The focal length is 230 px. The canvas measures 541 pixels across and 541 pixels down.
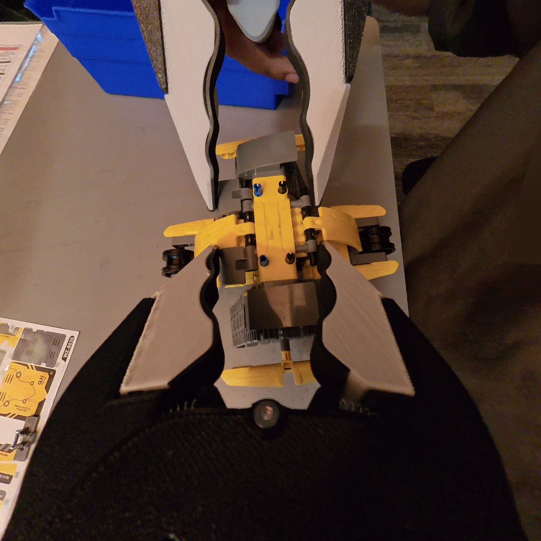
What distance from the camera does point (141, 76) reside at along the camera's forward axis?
309mm

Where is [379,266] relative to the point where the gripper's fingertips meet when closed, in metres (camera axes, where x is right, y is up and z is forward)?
(0.090, -0.011, 0.034)

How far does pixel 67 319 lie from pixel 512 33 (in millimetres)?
548

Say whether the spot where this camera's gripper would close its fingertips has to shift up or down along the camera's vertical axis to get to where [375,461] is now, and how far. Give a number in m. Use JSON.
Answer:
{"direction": "down", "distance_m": 0.052}

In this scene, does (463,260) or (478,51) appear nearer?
(463,260)

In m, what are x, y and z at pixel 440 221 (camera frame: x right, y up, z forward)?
(0.174, 0.051, 0.232)

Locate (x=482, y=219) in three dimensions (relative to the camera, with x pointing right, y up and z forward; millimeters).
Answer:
(179, 43, 191)

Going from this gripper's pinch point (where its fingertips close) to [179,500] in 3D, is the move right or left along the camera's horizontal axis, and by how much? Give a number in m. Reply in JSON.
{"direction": "left", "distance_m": 0.016}

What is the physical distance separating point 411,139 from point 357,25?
4.701 feet

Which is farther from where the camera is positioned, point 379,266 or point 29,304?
point 29,304

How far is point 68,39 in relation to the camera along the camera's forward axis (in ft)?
0.901

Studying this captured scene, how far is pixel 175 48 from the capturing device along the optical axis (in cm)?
10.8

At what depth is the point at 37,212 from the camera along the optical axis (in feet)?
0.976

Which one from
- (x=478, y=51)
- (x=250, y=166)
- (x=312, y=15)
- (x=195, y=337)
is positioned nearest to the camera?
(x=195, y=337)

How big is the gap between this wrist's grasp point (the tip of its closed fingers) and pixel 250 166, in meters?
0.057

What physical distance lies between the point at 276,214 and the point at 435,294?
184mm

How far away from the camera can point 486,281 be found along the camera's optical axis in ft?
0.586

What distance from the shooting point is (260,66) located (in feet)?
0.508

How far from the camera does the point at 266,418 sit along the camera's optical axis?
0.054 metres

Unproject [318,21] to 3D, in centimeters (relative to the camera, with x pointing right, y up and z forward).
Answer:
(2.2, 11.3, 10.3)

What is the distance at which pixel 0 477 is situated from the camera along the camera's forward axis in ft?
0.717

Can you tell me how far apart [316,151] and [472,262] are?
0.170 metres

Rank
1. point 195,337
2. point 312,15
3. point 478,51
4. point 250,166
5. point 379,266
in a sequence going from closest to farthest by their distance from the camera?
point 195,337 → point 312,15 → point 250,166 → point 379,266 → point 478,51

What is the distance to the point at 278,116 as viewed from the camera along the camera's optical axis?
0.327 m

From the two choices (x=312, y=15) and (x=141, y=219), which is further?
(x=141, y=219)

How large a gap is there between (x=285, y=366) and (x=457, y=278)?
0.176 m

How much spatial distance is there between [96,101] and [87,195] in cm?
16.7
